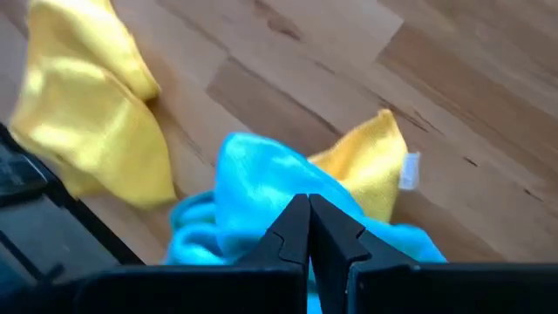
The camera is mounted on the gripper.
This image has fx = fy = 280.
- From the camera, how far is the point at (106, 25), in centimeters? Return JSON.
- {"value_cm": 23.9}
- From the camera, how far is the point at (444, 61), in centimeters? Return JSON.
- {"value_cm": 19.2}
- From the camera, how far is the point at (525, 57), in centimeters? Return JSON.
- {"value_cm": 17.9}
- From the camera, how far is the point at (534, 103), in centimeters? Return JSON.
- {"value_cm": 18.1}
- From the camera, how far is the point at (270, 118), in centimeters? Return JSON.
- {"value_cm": 23.3}
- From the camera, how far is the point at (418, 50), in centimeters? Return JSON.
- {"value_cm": 19.6}
